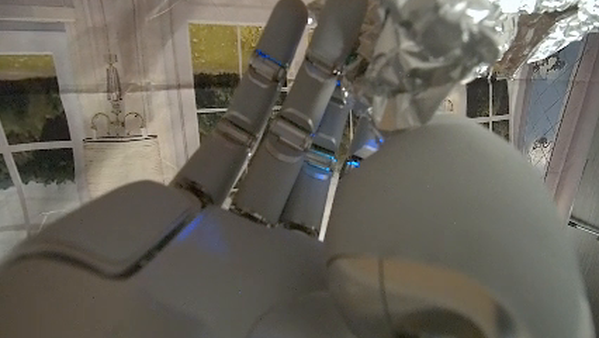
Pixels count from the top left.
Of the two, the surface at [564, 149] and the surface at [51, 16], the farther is the surface at [564, 149].
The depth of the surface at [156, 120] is 50.1 cm.
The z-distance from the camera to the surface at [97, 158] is 50.4 cm.
